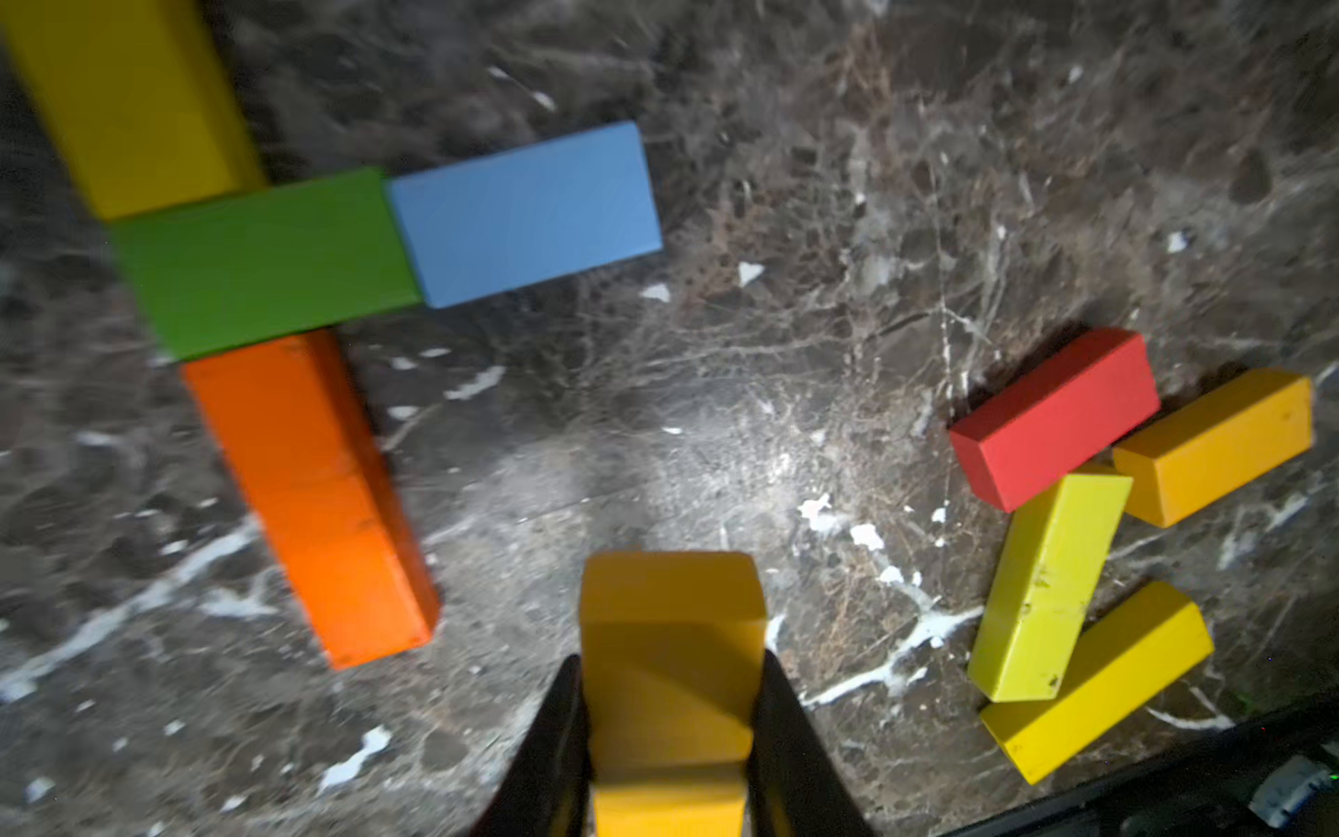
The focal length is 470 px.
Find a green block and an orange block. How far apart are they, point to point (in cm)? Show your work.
Green block: pixel (248, 268), depth ~ 10.8 cm
Orange block: pixel (276, 396), depth ~ 11.7 cm
Gap across the image ~ 2.7 cm
Depth gap = 11.7 - 10.8 = 0.9 cm
Total distance = sqrt(gap across the image**2 + depth gap**2) = sqrt(2.7**2 + 0.9**2) = 2.8 cm
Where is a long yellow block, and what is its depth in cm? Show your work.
Location: (1062, 527)
Edge pixels: (1001, 701), (1085, 466)
Size in the image = sqrt((1085 - 1001)**2 + (701 - 466)**2) = 250 px
Physical size ~ 9.1 cm
Depth = focal length * physical size / size in the image = 470 * 9.1 / 250 = 17.1 cm
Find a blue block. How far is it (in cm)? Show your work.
Location: (523, 216)
Edge pixels: (406, 246), (649, 186)
Size in the image = sqrt((649 - 406)**2 + (246 - 186)**2) = 250 px
Physical size ~ 6.0 cm
Depth = focal length * physical size / size in the image = 470 * 6.0 / 250 = 11.3 cm
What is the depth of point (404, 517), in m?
0.14
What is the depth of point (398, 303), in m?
0.12
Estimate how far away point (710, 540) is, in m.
0.16
